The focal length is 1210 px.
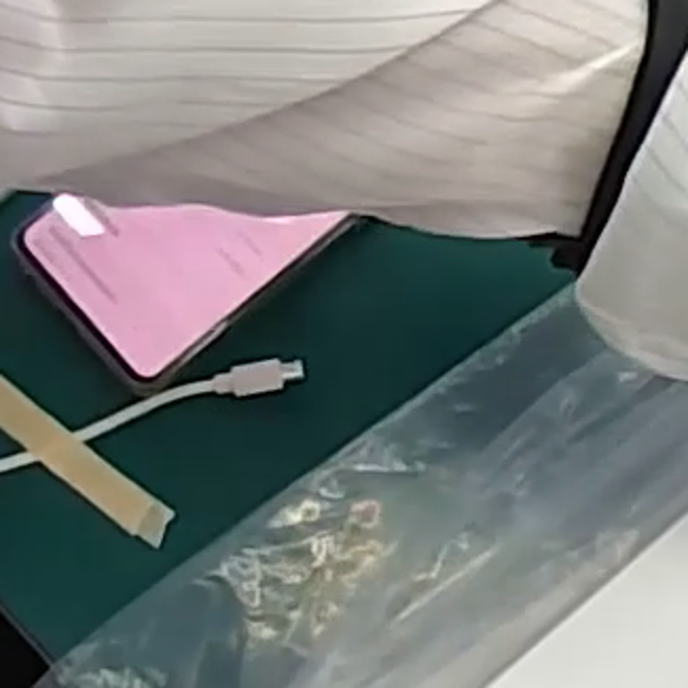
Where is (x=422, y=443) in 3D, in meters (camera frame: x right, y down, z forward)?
(0.024, 0.030, 0.371)

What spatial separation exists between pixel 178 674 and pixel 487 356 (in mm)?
135

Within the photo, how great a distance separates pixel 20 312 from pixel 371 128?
7.02 inches

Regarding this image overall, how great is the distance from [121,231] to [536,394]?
0.140 m

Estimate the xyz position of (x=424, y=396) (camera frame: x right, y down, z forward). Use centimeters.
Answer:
(2.5, 1.7, 37.7)

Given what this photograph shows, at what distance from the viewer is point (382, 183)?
9.89 inches

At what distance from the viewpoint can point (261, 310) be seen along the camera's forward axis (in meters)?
0.381

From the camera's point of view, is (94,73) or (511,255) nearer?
(94,73)

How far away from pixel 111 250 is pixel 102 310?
20mm

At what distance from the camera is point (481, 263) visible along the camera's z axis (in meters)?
0.389

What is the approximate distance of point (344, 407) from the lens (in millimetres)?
376

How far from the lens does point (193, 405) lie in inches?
14.89

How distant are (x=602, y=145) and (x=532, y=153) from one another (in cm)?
1.4

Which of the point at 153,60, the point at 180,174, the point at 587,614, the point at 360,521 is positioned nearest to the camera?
the point at 153,60

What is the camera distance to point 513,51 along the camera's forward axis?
243mm

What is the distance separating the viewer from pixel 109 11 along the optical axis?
9.26 inches

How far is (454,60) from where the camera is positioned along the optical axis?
24.2cm

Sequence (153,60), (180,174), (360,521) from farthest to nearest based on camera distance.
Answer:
(360,521) → (180,174) → (153,60)

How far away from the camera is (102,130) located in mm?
242

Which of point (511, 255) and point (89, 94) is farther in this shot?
point (511, 255)

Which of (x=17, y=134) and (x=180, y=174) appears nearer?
(x=17, y=134)

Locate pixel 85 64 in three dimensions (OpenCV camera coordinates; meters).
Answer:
(-0.050, -0.053, 0.235)

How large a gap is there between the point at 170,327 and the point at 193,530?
6.4 centimetres
